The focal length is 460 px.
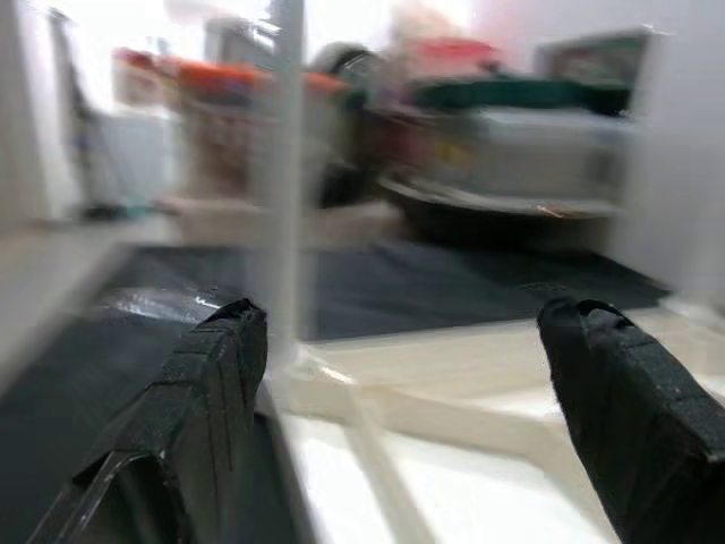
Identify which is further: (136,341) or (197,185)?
(197,185)

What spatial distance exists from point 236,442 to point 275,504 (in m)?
0.181

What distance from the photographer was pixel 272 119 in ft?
0.850

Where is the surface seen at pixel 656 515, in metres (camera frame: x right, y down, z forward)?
(0.043, 0.037, 0.067)

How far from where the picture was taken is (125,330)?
0.404m

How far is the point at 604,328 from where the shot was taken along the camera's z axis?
0.274ft

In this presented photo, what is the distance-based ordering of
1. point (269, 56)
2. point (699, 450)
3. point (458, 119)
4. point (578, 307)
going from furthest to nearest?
1. point (458, 119)
2. point (269, 56)
3. point (578, 307)
4. point (699, 450)

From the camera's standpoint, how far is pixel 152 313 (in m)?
0.439

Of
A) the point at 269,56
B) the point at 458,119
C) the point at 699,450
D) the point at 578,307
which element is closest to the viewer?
the point at 699,450

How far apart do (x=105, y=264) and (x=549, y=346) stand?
578mm

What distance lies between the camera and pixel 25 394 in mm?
307

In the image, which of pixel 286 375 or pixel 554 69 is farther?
pixel 554 69

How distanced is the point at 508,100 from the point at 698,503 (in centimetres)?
78.1

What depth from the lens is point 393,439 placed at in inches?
11.07

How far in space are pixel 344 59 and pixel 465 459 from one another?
0.962 m

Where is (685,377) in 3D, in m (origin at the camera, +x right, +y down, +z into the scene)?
(0.049, 0.017, 0.070)

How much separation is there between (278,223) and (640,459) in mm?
234

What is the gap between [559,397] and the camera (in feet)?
0.314

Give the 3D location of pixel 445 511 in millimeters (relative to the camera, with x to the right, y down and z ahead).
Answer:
(42, 128, 236)

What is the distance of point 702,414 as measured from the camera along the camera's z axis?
6.3cm

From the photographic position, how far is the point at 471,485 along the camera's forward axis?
0.834 ft

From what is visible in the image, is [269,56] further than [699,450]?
Yes
